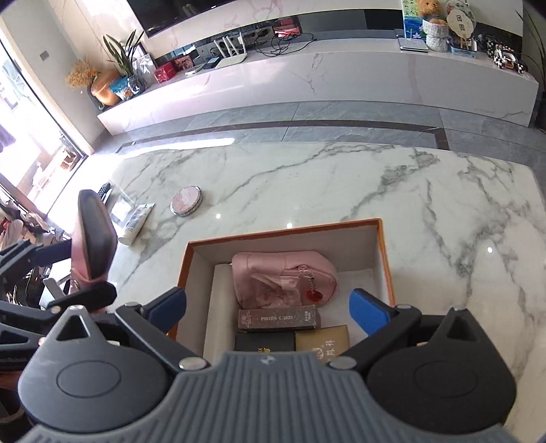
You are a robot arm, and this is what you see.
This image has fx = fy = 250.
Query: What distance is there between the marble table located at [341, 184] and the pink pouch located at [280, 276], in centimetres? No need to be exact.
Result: About 21 centimetres.
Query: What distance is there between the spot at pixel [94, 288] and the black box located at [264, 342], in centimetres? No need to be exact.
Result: About 19 centimetres.
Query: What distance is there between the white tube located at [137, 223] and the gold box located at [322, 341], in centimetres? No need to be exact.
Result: About 43 centimetres.
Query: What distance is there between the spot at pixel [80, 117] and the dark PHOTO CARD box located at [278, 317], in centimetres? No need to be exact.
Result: About 275 centimetres.
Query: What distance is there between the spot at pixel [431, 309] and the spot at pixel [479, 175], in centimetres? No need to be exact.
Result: About 28 centimetres.
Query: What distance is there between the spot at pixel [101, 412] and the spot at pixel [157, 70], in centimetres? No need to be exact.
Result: About 212 centimetres.
